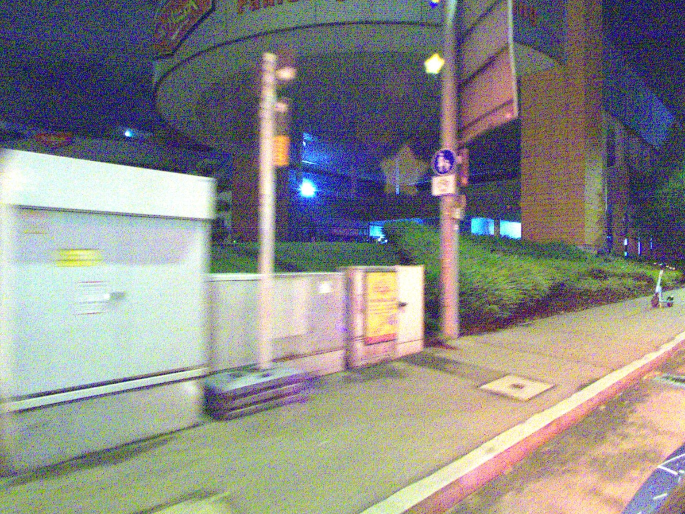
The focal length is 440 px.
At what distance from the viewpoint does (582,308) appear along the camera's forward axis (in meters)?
11.6

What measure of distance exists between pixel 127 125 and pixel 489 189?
42.6m

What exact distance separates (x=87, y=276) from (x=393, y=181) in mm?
58869

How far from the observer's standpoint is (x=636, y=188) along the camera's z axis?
35.5 meters

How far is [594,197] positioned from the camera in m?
23.8

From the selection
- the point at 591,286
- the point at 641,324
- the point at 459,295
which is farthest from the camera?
the point at 591,286

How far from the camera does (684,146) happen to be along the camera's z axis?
28676 mm

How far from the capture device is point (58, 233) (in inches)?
108

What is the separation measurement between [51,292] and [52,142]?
2047 inches

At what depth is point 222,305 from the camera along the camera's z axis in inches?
156

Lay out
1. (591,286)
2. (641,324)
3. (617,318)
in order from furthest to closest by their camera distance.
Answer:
(591,286) > (617,318) > (641,324)

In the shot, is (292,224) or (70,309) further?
(292,224)

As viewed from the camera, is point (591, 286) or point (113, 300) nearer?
point (113, 300)

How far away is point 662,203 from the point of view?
29648 millimetres

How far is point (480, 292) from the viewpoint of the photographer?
26.3 feet

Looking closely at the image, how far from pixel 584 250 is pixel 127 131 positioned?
2168 cm

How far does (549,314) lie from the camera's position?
10.2m

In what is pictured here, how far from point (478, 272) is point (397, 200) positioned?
41779 mm

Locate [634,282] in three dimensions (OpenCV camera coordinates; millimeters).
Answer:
(11572, 975, 18139)

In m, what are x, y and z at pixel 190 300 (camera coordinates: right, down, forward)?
(-1.18, 0.33, 3.36)

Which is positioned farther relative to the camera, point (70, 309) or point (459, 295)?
point (459, 295)

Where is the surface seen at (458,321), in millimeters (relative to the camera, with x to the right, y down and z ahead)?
(2070, 1101, 8022)

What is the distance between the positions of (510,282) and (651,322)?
3635 mm
